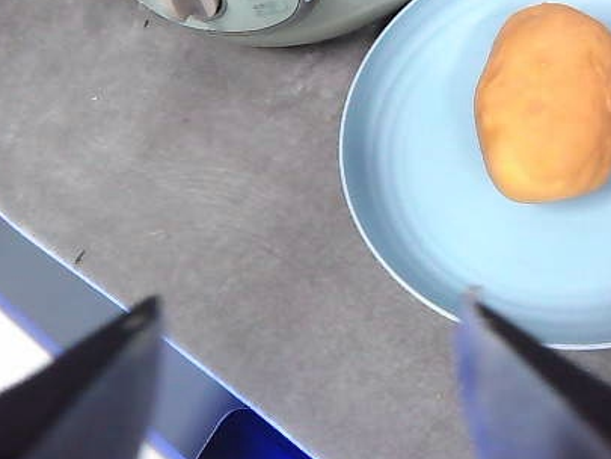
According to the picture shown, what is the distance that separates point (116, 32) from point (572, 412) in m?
0.423

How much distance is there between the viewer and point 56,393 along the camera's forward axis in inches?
3.63

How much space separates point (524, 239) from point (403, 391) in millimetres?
87

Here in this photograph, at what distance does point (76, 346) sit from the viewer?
10.8cm

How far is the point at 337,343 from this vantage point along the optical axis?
32.8 centimetres

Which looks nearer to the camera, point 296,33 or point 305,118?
point 296,33

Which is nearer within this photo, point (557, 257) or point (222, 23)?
point (557, 257)

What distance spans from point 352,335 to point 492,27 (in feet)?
0.566

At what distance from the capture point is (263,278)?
35.2cm

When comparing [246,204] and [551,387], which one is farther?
[246,204]

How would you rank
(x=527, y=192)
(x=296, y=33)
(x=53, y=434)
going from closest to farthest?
(x=53, y=434) → (x=527, y=192) → (x=296, y=33)

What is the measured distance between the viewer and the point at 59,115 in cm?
44.2

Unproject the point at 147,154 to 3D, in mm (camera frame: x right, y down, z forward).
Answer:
(-95, -45, 406)

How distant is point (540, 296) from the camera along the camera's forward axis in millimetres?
297

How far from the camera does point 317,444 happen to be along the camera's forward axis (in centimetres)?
31.7

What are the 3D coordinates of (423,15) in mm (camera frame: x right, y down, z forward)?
(61, -111, 346)

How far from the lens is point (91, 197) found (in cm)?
41.0

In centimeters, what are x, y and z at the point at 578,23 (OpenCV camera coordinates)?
(11.3, -8.5, 27.6)

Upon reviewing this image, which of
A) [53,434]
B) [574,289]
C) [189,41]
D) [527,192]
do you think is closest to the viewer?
[53,434]

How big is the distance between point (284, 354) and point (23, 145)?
23.5 centimetres

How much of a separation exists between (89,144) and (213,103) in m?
0.086

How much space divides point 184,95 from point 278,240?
11.9cm

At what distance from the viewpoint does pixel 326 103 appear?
0.373m
